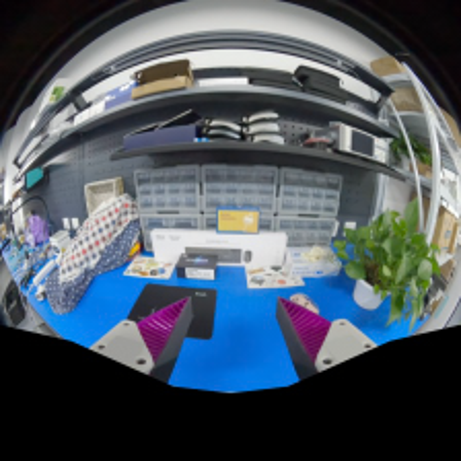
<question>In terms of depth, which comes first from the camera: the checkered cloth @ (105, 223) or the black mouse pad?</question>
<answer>black mouse pad</answer>
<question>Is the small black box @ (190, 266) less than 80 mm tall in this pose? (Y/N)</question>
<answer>Y.</answer>
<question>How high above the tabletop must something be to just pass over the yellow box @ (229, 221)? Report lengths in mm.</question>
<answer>230</answer>
